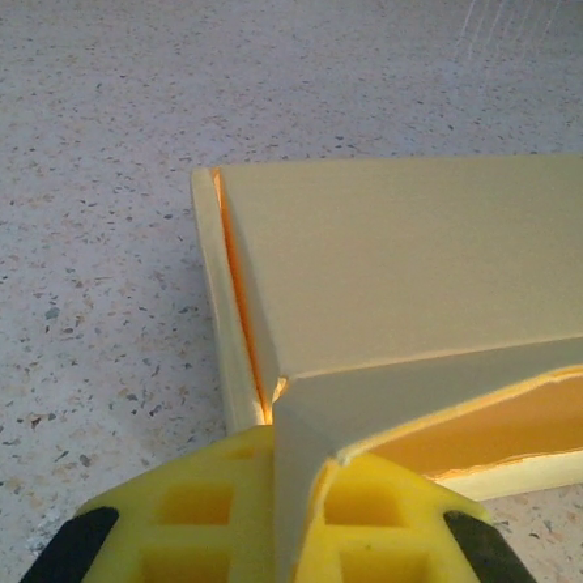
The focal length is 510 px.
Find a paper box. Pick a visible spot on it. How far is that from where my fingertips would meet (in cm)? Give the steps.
Where the fingertips would meet: at (278, 455), depth: about 9.3 cm
Paper box: at (471, 320), depth: about 10.4 cm
Forward = object depth - fingertip depth = 10.4 - 9.3 = 1.1 cm
Right of the fingertips: about 4.0 cm
Down from the fingertips: about -2.4 cm
Distance = sqrt(forward^2 + right^2 + down^2) = sqrt(1.1^2 + 4.0^2 + (-2.4)^2) = 4.8 cm
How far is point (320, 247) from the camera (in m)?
0.124
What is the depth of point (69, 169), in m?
0.226
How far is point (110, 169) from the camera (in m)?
0.228
